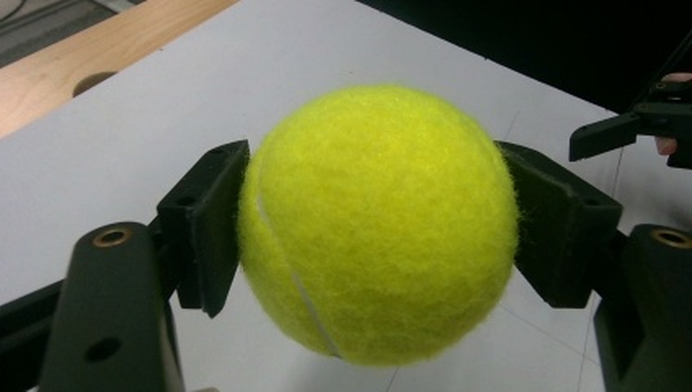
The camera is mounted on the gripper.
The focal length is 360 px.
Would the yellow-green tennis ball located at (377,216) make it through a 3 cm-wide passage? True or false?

False

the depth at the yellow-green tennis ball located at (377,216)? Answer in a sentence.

From where the picture was taken, the yellow-green tennis ball located at (377,216) is about 0.072 m away.

